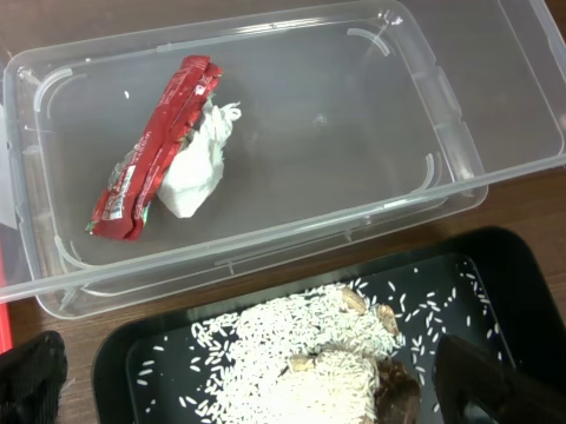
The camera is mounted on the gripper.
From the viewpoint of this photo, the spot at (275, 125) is 0.280 m away.
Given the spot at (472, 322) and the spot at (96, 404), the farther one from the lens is the spot at (472, 322).
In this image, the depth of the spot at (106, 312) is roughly 0.222 m.
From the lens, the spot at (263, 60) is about 0.292 m away.
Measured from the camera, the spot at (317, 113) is 0.290 m away.
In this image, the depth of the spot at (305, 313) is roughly 0.247 m.
